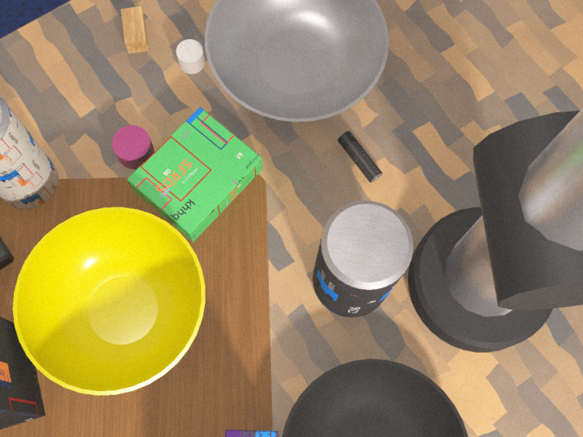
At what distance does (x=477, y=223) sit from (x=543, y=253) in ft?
0.388

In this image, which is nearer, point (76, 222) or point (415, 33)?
point (76, 222)

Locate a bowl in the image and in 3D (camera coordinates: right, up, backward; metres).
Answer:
(296, 54), at (0.005, 0.157, -0.690)

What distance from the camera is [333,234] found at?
51.4 cm

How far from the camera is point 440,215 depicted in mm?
649

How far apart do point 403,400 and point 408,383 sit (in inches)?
0.69

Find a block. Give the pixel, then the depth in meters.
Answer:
(135,30), 0.676 meters

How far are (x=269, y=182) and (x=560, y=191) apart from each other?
0.329 m

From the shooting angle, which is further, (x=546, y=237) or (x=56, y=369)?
(x=56, y=369)

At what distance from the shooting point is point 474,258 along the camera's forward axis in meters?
0.514

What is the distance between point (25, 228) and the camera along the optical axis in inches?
25.02

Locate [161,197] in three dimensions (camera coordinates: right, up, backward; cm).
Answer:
(-11.1, 1.8, -61.8)

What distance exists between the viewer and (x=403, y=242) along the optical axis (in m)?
0.513

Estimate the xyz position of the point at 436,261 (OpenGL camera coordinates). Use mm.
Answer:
(120, -35, -600)

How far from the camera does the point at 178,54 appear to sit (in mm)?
668

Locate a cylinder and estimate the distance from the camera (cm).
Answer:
(132,146), 63.9 cm

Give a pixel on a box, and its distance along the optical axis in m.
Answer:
[196,173], 0.625 m

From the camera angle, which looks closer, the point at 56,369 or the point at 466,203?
the point at 56,369

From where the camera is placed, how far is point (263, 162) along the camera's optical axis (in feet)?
2.166

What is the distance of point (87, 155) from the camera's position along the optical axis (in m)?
0.658

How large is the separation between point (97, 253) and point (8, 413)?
0.497 ft
